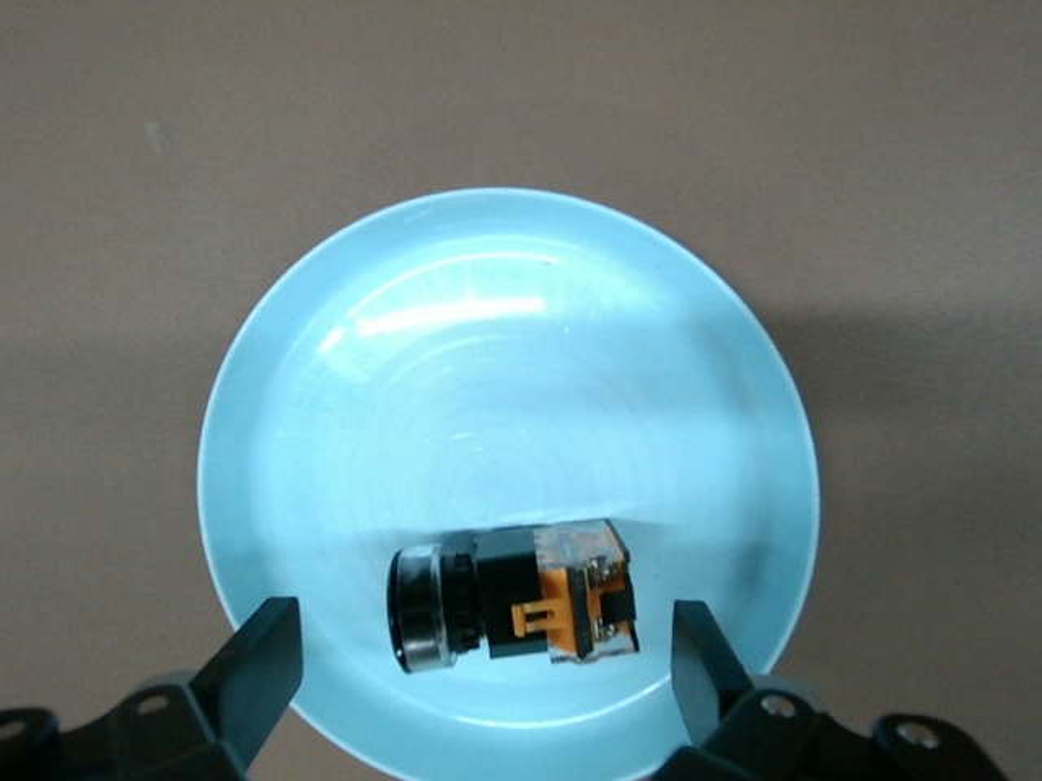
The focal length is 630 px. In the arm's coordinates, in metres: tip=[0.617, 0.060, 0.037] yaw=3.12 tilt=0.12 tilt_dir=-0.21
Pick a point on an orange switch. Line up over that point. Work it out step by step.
Orange switch: pixel (513, 594)
Going straight down, the gripper lands at: (490, 625)
Gap right in the image ~ 0.006 m
Gap up in the image ~ 0.008 m
Image right, in the arm's axes = (cos(yaw), sin(yaw)) = (cos(3.12), sin(3.12)) = (-1.000, 0.022)
Image up, in the arm's axes = (-sin(yaw), cos(yaw)) = (-0.022, -1.000)
Move = gap right * image right + gap up * image up = 0.006 * (-1.000, 0.022) + 0.008 * (-0.022, -1.000) = (-0.006, -0.008) m
Goal = tip + move = (0.617, 0.060) + (-0.006, -0.008) = (0.611, 0.052) m
Length of the move = sqrt((-0.006)**2 + (-0.008)**2) = 0.010 m
Already lined up (within 0.02 m)? 0.010 < 0.02, so yes
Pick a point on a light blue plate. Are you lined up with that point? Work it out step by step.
Light blue plate: pixel (490, 360)
Going straight down, the gripper lands at: (490, 625)
Gap right in the image ~ -0.004 m
Gap up in the image ~ 0.071 m
Image right, in the arm's axes = (cos(yaw), sin(yaw)) = (cos(3.12), sin(3.12)) = (-1.000, 0.022)
Image up, in the arm's axes = (-sin(yaw), cos(yaw)) = (-0.022, -1.000)
Move = gap right * image right + gap up * image up = -0.004 * (-1.000, 0.022) + 0.071 * (-0.022, -1.000) = (0.002, -0.071) m
Goal = tip + move = (0.617, 0.060) + (0.002, -0.071) = (0.619, -0.011) m
Length of the move = sqrt(0.002**2 + (-0.071)**2) = 0.071 m
Lined up (within 0.02 m)? 0.071 >= 0.02, so no
